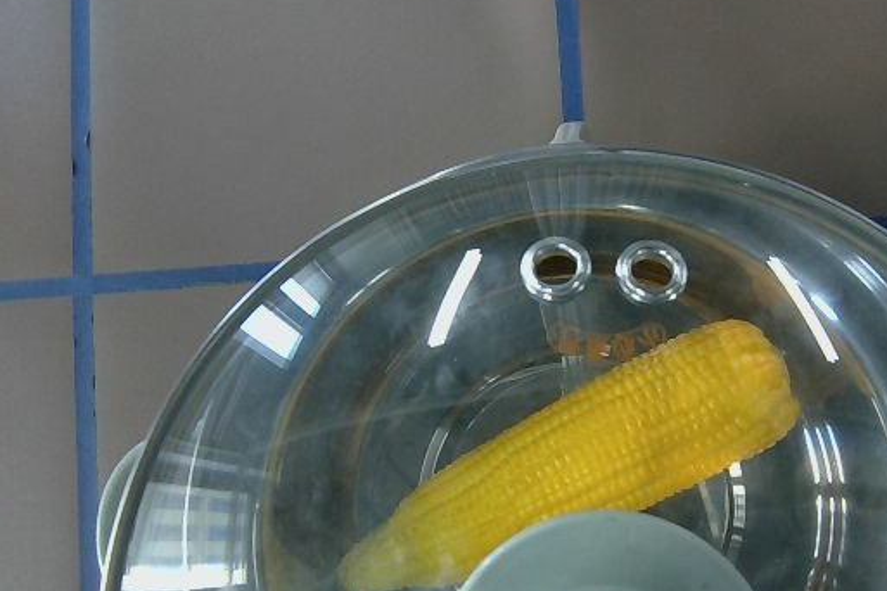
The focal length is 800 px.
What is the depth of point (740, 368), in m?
0.28
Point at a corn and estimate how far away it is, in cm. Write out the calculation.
Position in the image: (702, 403)
Endpoints: (343, 582), (782, 362)
Size in pixels = sqrt((782 - 343)^2 + (582 - 362)^2) = 491 px
Actual size ≈ 16.5 cm
Depth = focal length * actual size / size in pixels = 800 * 16.5 / 491 = 26.9 cm
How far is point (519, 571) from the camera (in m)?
0.16
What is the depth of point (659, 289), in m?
0.26
